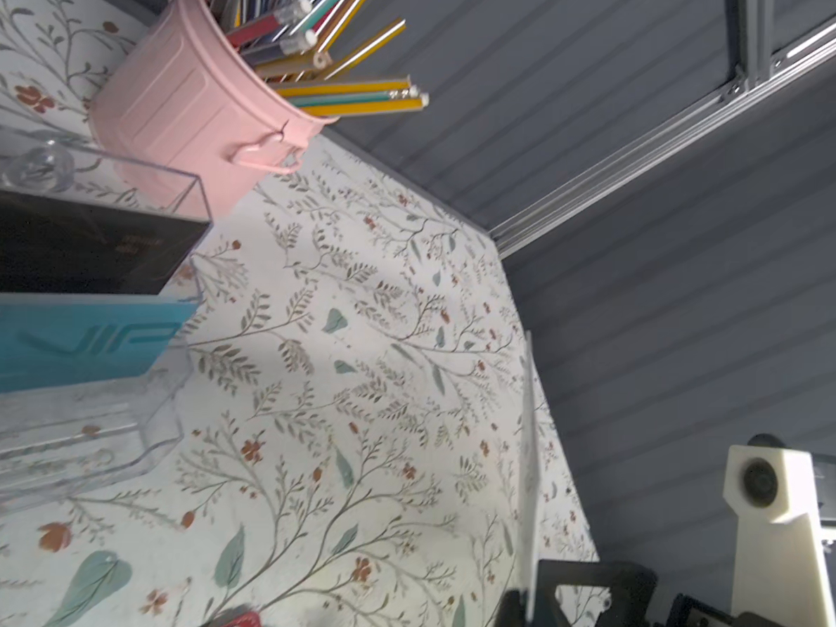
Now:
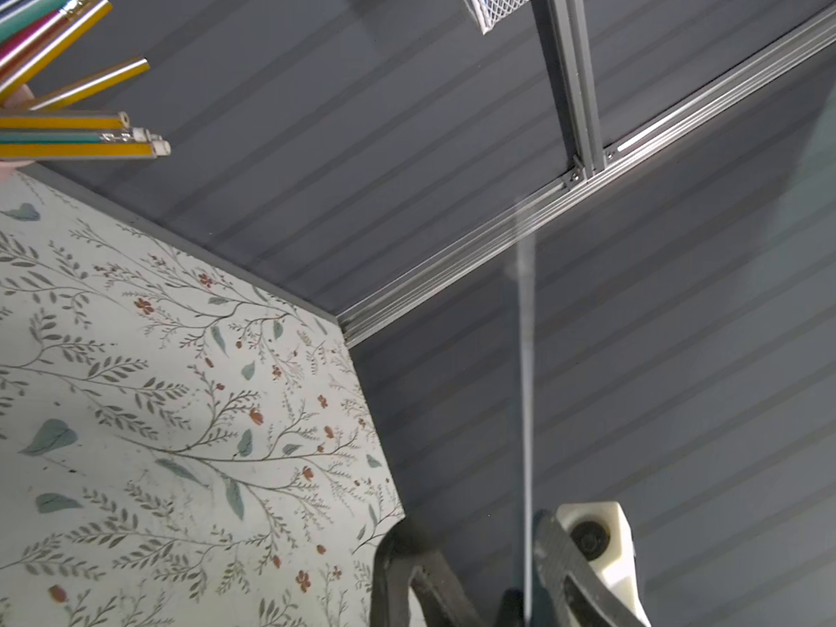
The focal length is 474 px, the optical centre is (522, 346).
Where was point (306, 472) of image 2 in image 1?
[480, 365]
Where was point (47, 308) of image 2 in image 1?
[319, 224]
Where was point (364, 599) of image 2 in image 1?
[523, 471]
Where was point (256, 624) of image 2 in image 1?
[458, 472]
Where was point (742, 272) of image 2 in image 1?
out of view
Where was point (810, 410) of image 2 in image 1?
out of view
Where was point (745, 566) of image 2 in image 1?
out of view
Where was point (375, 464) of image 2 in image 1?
[526, 365]
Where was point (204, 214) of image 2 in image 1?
[399, 141]
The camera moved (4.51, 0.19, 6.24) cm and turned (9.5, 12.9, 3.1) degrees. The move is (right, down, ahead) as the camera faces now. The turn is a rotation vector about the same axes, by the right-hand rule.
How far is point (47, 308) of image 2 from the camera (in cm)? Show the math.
Same point in image 1: (319, 224)
Lens distortion: small, but non-square pixels can throw off triangulation
Estimated depth ≈ 32.1 cm
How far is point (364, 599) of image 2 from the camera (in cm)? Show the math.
Same point in image 1: (523, 471)
Lens distortion: small, but non-square pixels can throw off triangulation
Estimated depth ≈ 46.9 cm
